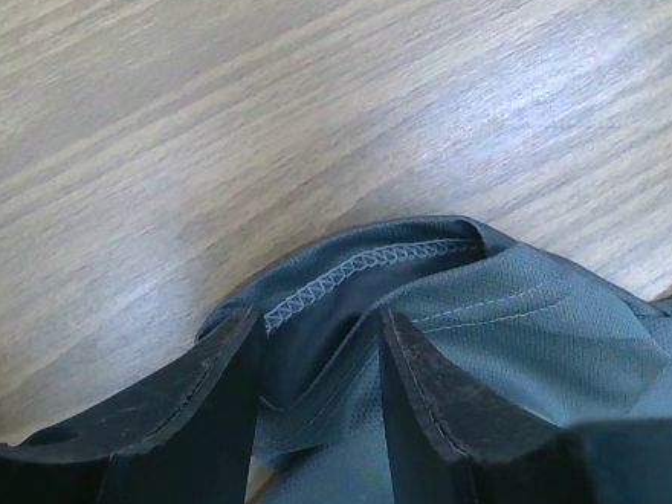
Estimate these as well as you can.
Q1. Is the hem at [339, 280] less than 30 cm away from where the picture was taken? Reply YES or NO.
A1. YES

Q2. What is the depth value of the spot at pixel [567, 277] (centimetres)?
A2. 17.2

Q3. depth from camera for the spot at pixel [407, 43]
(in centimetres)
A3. 17.5

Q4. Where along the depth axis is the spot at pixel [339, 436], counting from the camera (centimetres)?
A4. 17.5

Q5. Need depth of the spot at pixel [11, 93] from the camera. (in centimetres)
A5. 16.5

